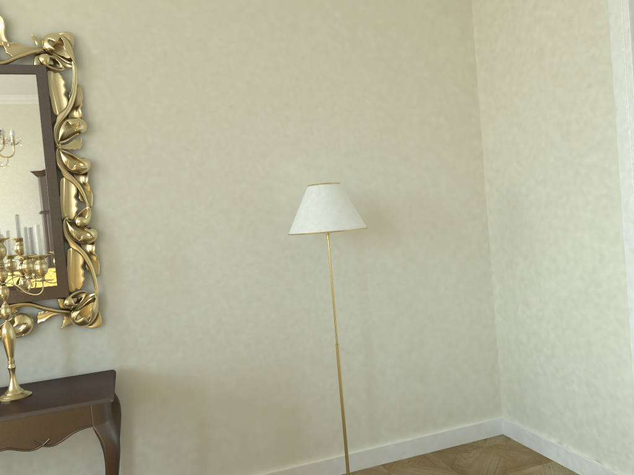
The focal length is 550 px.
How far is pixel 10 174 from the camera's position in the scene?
2.41m

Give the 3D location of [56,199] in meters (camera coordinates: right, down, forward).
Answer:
(-1.17, -0.17, 2.47)

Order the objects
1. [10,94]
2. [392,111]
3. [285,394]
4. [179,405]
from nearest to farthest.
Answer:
[10,94] < [179,405] < [285,394] < [392,111]

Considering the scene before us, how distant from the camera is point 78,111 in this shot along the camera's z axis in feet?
8.28

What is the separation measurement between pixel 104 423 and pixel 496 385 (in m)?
2.26

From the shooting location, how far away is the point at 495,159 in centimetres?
317

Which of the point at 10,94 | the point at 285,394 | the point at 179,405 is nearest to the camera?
the point at 10,94

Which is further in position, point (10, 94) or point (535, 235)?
point (535, 235)

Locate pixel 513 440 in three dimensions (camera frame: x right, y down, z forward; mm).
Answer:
(1149, 1189, 3210)

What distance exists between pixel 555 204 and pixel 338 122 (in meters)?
1.19

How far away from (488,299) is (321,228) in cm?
138

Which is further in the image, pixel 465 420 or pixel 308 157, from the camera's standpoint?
pixel 465 420

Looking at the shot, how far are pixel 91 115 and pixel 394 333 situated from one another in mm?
1934

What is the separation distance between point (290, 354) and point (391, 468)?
85cm

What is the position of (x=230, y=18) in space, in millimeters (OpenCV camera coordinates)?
(-440, -1108, 2780)

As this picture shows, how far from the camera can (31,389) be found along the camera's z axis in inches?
91.2

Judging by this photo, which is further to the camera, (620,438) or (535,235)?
(535,235)

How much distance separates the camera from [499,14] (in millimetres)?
3032

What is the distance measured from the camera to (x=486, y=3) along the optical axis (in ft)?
10.3

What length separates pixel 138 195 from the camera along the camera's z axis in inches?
104

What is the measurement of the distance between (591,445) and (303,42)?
8.20ft

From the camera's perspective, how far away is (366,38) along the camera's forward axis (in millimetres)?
3027

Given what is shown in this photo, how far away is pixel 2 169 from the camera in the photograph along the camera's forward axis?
2405 millimetres
